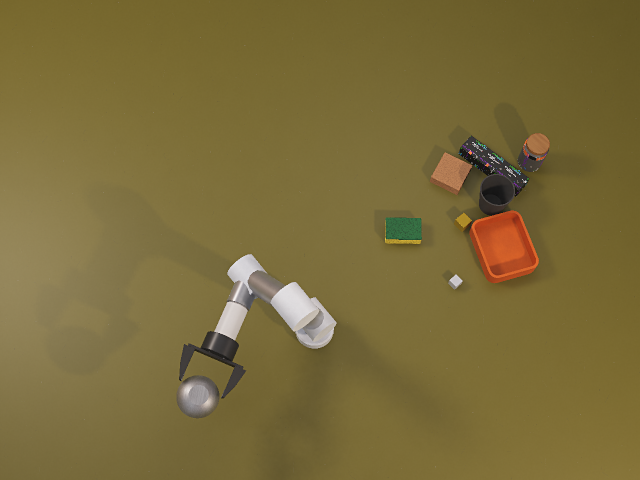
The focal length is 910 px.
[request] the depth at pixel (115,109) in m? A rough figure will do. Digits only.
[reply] 2.4
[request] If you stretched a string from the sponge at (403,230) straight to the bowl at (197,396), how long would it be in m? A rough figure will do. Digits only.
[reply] 0.7
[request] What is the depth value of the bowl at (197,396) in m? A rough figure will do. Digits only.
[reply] 1.9
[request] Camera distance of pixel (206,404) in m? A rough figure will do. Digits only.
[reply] 1.9
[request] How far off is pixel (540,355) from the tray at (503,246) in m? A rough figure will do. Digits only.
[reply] 0.3
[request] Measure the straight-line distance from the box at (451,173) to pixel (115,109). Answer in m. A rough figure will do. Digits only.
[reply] 0.9
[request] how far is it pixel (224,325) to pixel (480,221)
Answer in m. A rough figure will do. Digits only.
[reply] 0.7
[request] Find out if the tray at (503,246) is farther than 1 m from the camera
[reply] yes
